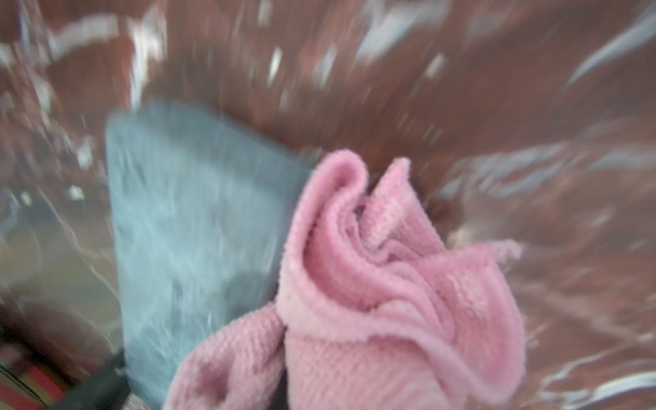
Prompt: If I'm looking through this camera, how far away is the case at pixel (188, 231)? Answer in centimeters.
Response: approx. 7.4 cm

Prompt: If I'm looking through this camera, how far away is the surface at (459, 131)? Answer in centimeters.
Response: approx. 7.3 cm

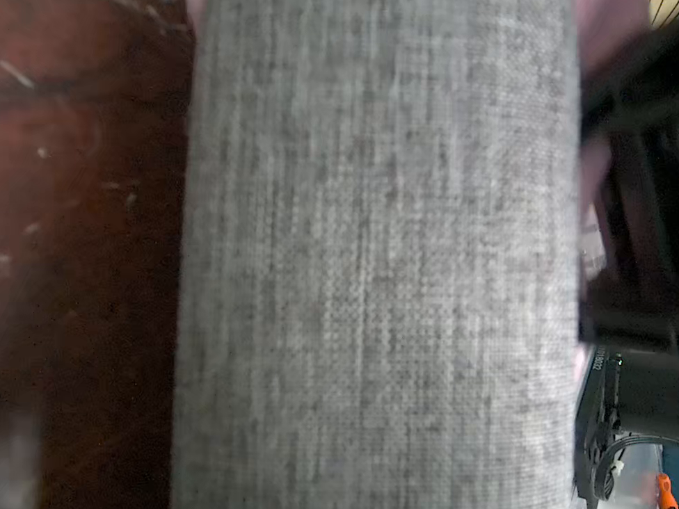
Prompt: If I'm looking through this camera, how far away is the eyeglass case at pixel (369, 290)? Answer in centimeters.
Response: approx. 5.7 cm

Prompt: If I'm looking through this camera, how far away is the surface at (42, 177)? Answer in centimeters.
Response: approx. 7.7 cm

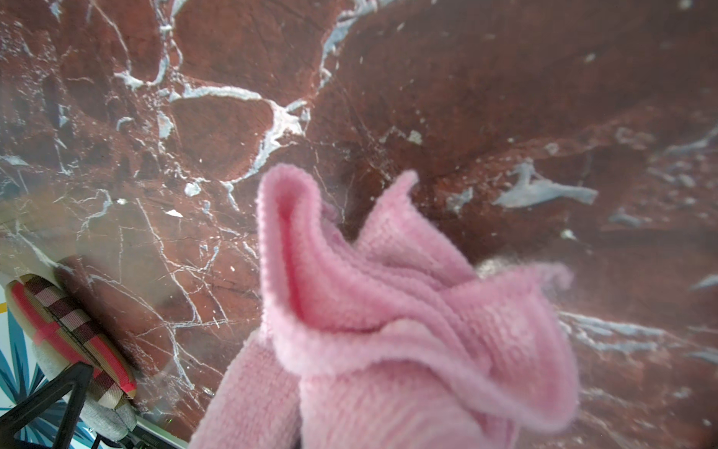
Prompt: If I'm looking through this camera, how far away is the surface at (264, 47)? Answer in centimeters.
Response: approx. 9.5 cm

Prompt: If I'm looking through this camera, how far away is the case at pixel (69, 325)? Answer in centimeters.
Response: approx. 25.3 cm

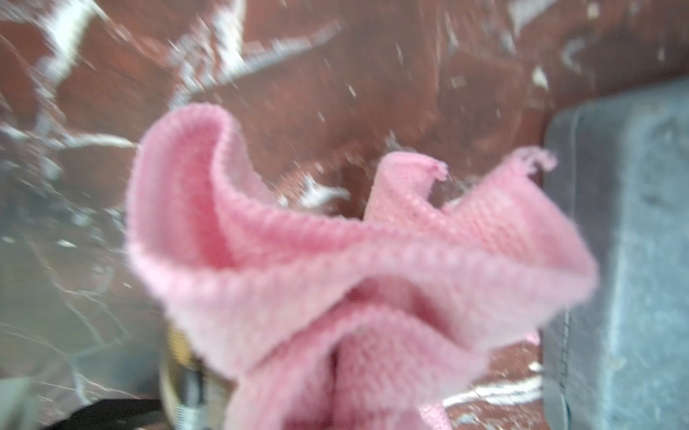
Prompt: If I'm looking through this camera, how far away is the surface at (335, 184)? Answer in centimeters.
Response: approx. 11.9 cm

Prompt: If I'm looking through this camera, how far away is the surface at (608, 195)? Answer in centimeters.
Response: approx. 7.3 cm

